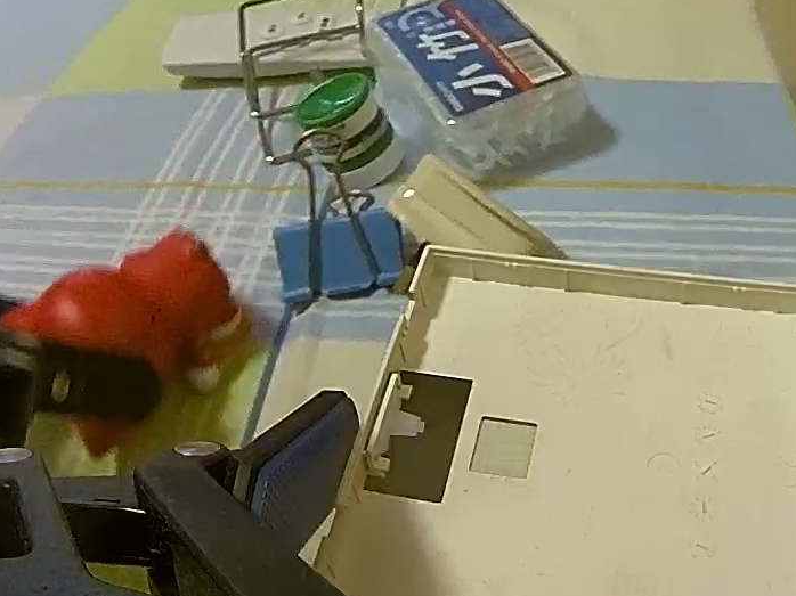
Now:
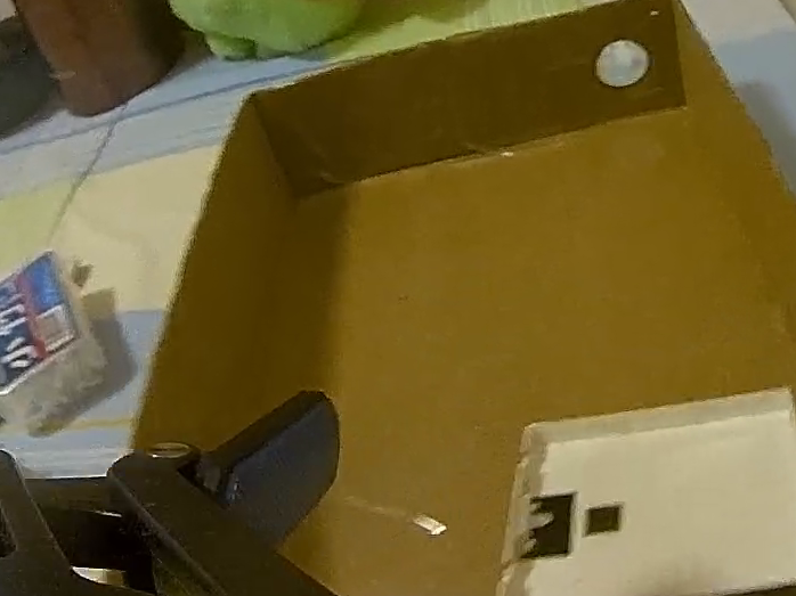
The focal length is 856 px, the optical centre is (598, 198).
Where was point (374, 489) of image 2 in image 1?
out of view
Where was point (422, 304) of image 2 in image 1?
out of view
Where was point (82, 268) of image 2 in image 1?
hidden
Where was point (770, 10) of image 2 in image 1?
out of view
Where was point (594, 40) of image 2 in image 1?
out of view
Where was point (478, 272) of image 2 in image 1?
out of view
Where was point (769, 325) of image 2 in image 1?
out of view
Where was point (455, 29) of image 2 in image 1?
out of view
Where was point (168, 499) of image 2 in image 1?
on the gripper
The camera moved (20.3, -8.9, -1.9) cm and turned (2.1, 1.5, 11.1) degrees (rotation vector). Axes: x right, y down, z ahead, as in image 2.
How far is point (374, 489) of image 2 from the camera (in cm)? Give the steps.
Match in image 1: out of view, so can't triangulate
Depth ≈ 27.4 cm
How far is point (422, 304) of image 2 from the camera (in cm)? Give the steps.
Match in image 1: out of view, so can't triangulate
Depth ≈ 34.4 cm
